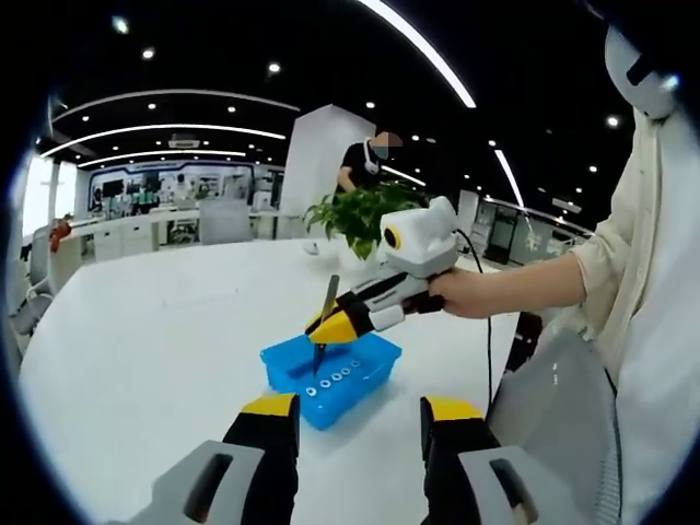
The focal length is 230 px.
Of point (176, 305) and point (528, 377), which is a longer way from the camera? Point (176, 305)
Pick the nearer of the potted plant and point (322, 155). The potted plant
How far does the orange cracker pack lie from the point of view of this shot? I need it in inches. No orange cracker pack in view, so I can't say.
